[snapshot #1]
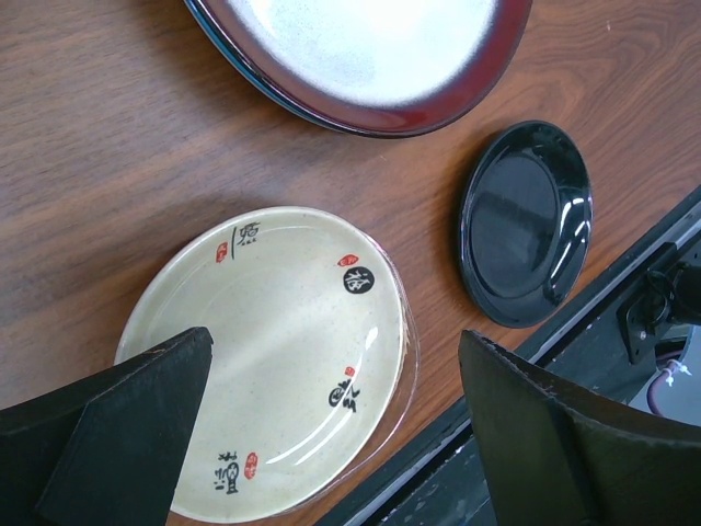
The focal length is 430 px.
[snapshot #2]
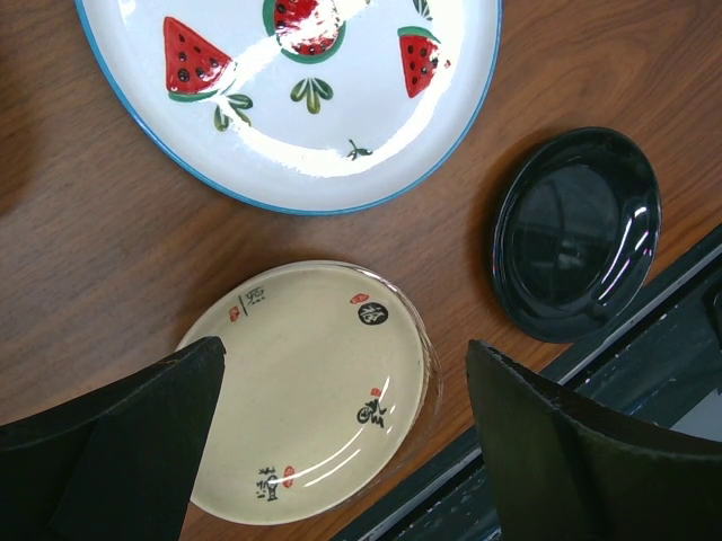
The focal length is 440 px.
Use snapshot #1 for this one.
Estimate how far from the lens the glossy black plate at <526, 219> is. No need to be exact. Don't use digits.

Three hundred twenty-seven millimetres

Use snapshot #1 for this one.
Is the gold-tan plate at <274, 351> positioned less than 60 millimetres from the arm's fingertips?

No

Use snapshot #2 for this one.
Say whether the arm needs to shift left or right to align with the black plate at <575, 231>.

Right

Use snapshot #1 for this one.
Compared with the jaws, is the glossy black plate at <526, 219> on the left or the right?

Right

